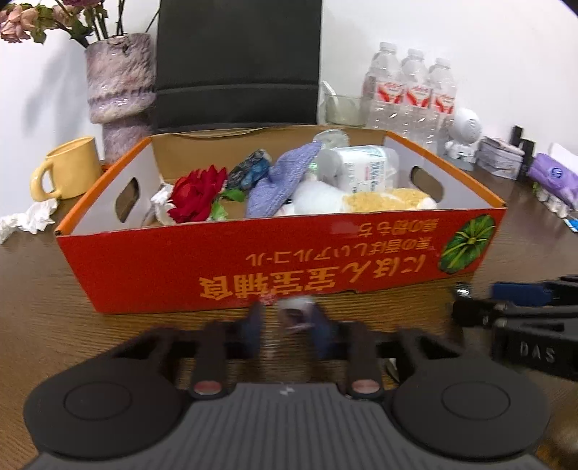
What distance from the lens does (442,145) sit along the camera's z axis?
482mm

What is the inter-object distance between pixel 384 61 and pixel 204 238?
0.471 meters

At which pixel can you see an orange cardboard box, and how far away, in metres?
(282,260), 0.151 metres

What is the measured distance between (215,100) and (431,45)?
45.1 cm

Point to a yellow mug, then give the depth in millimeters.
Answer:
[69,168], 292 millimeters

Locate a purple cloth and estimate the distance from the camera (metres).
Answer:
(278, 181), 0.232 metres

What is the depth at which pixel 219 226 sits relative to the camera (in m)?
0.128

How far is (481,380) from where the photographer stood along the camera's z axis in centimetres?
5.0

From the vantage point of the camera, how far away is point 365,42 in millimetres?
395

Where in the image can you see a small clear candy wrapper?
[294,316]

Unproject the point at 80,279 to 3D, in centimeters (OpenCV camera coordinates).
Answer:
(-13.1, 2.3, 13.4)

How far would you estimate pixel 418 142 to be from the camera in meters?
0.474

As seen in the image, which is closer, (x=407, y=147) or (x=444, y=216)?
(x=444, y=216)

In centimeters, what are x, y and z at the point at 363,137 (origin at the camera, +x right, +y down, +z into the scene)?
(10.5, -14.5, 34.3)

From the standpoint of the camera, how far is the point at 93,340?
140 mm

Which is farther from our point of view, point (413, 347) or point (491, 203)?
point (491, 203)

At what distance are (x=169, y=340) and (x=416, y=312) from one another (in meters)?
0.161

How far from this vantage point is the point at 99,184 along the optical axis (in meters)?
0.170

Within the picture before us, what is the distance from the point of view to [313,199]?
207 mm

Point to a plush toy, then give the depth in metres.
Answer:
(361, 199), 0.185 metres

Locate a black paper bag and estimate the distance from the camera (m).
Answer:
(238, 62), 0.326 m

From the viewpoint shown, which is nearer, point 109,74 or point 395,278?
point 395,278

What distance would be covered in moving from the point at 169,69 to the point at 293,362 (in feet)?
1.359
